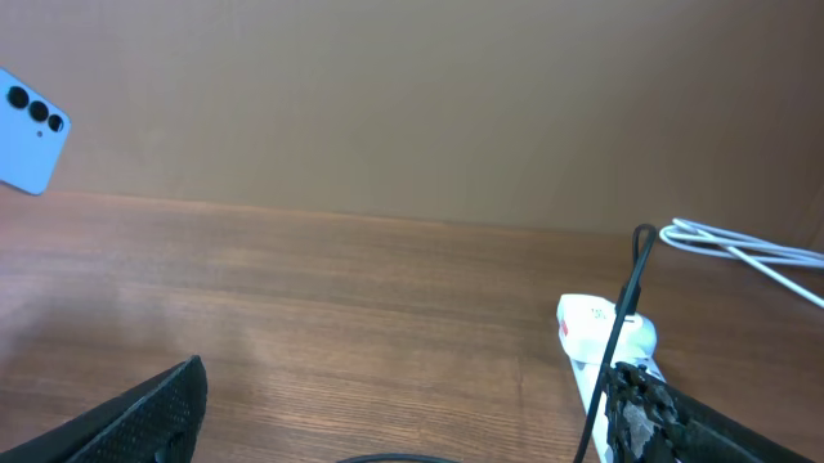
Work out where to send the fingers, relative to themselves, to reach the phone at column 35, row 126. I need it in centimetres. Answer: 26.6 to the left, 1.7 up, 22.4 forward
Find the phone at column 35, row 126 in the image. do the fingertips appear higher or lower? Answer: lower
